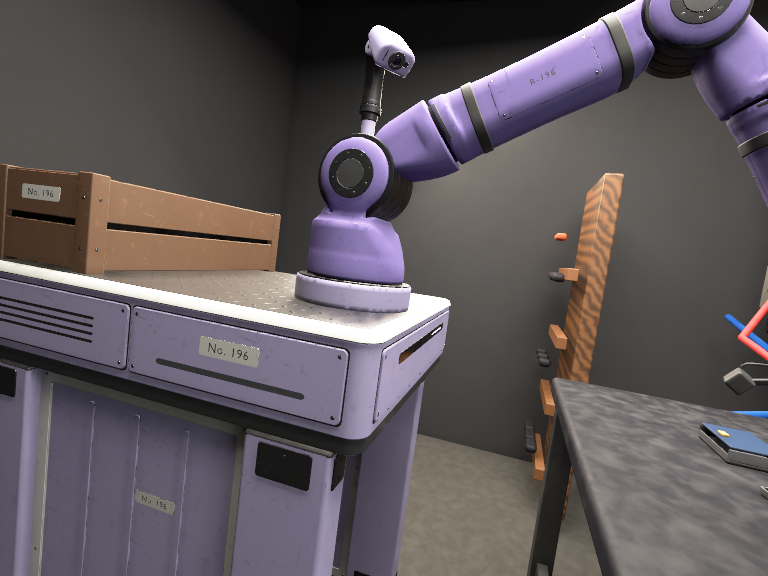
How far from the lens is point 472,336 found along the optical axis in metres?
2.408

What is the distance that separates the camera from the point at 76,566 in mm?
661

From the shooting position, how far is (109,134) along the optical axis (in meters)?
1.564

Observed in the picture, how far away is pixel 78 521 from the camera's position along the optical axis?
65.6 cm

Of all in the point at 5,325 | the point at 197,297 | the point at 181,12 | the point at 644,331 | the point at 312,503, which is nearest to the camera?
the point at 312,503

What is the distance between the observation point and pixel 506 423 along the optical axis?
237.4 cm

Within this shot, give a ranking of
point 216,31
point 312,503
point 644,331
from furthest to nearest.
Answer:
point 644,331, point 216,31, point 312,503

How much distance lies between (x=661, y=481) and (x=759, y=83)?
0.568 meters

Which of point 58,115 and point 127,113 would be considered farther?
point 127,113

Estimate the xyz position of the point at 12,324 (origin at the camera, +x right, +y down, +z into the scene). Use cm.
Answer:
(-55.7, 5.5, 64.1)

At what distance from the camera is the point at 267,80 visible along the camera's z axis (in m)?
2.404

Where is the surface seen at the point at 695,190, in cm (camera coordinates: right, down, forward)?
(150.3, -47.0, 206.2)

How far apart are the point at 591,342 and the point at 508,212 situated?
35.71 inches

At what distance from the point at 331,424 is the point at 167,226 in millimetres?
504

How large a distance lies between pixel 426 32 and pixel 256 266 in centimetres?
202.2

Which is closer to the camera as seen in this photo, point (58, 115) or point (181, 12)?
point (58, 115)

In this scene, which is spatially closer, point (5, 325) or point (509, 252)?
point (5, 325)

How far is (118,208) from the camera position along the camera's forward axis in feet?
2.194

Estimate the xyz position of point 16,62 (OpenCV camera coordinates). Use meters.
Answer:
(-1.082, -0.664, 1.258)

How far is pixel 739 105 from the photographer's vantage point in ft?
1.647

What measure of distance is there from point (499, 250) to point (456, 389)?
2.701 feet

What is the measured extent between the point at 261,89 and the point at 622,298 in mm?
2223

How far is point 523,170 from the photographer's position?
228.9cm
